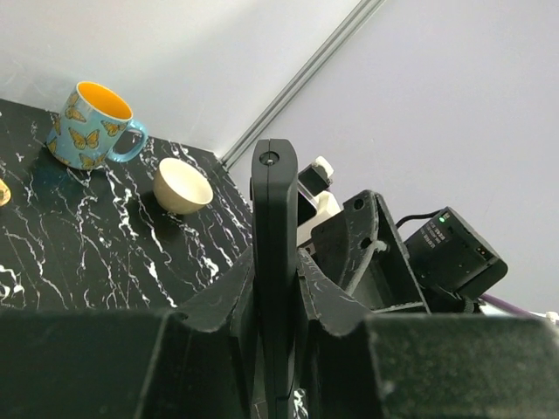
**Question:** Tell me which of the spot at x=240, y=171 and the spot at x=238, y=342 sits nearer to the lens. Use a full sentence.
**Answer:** Between the spot at x=240, y=171 and the spot at x=238, y=342, the one that comes first in depth is the spot at x=238, y=342.

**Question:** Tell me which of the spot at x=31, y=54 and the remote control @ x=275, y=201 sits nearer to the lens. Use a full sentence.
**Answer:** Between the spot at x=31, y=54 and the remote control @ x=275, y=201, the one that comes first in depth is the remote control @ x=275, y=201.

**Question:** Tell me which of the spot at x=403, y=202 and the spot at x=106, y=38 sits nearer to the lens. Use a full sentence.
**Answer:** Between the spot at x=403, y=202 and the spot at x=106, y=38, the one that comes first in depth is the spot at x=106, y=38.

